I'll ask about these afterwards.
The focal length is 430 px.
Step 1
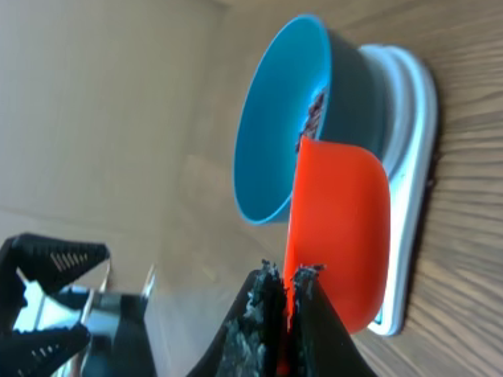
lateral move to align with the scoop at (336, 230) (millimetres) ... right by 12
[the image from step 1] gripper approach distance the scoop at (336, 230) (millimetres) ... 26
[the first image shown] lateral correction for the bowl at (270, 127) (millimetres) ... left by 25
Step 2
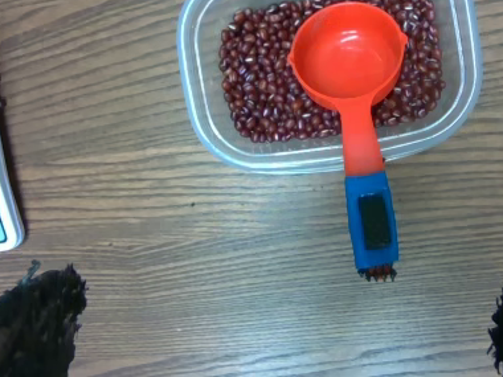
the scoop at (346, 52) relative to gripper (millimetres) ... right by 31, up by 8, forward by 192
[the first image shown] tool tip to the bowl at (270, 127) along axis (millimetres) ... 313
